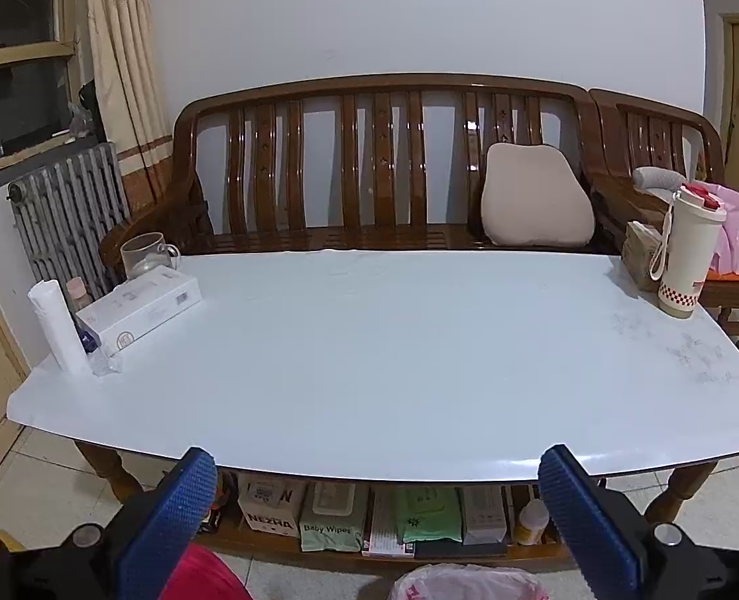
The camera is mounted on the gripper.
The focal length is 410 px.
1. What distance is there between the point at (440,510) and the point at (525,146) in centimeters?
roughly 127.8 cm
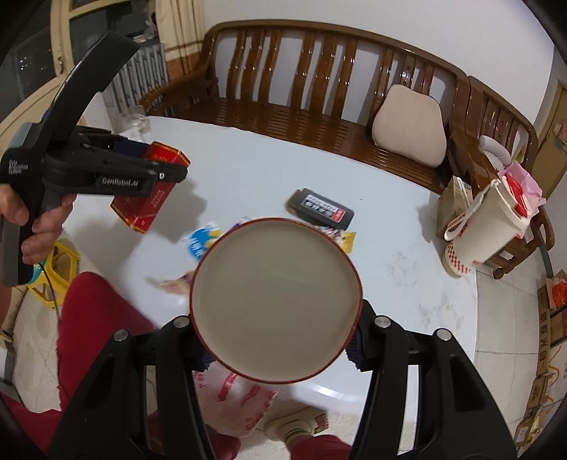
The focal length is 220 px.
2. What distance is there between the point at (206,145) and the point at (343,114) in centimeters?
roughly 100.7 cm
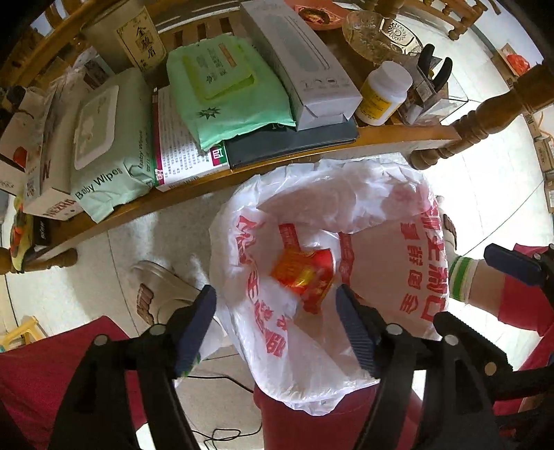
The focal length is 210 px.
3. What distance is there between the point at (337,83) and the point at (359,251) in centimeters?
roughly 25.7 cm
